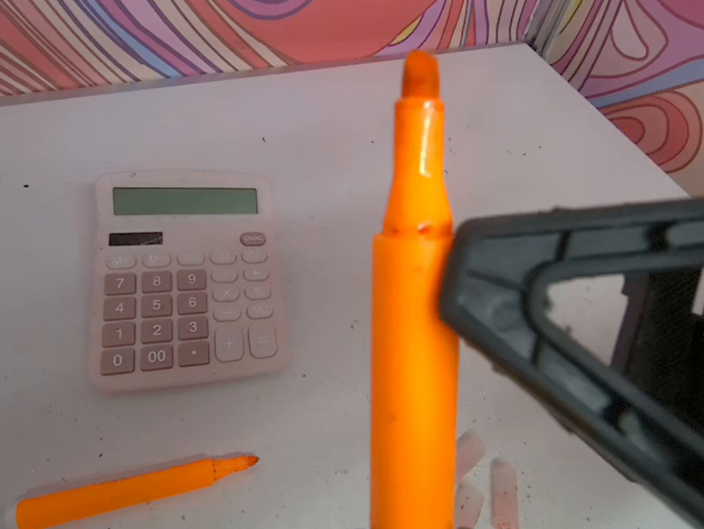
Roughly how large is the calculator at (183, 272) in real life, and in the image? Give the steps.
Physical size ~ 14.9 cm
Endpoints: (177, 170), (190, 384)
Size in pixels = sqrt((190 - 177)**2 + (384 - 170)**2) = 214 px
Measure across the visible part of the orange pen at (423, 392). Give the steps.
Physical size ~ 1.4 cm
Endpoints: (371, 392), (456, 392)
Size in pixels = 456 - 371 = 85 px
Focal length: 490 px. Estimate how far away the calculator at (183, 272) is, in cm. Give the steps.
Depth = focal length * physical size / size in pixels = 490 * 14.9 / 214 = 34.1 cm
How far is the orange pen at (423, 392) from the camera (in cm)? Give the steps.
Depth = focal length * physical size / size in pixels = 490 * 1.4 / 85 = 8.1 cm
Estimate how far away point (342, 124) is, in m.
0.519
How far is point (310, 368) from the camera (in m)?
0.351
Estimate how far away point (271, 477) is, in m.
0.302
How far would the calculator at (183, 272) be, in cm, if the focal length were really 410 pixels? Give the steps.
Depth = focal length * physical size / size in pixels = 410 * 14.9 / 214 = 28.5 cm
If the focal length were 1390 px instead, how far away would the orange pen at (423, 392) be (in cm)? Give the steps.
Depth = focal length * physical size / size in pixels = 1390 * 1.4 / 85 = 22.9 cm
